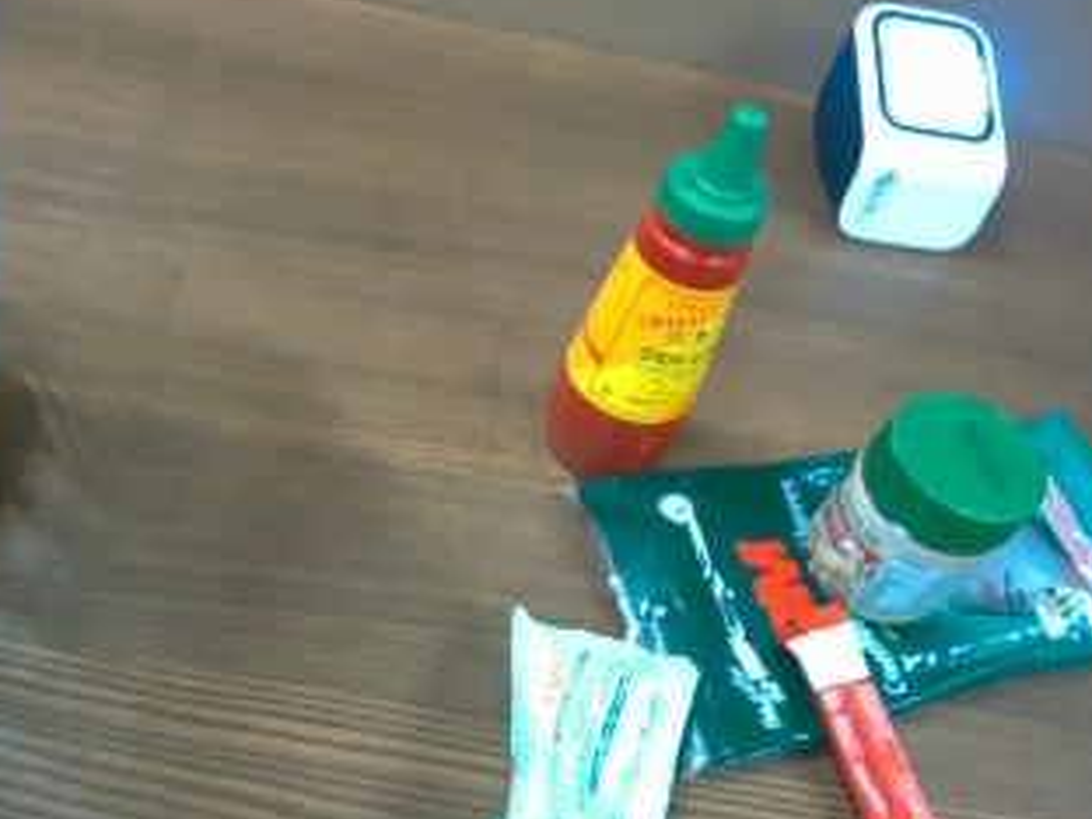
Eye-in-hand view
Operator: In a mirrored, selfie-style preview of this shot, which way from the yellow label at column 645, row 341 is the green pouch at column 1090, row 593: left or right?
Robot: Left.
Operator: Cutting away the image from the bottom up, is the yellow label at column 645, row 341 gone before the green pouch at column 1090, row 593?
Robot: No.
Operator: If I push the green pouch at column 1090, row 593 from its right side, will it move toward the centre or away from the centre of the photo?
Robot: Toward the centre.
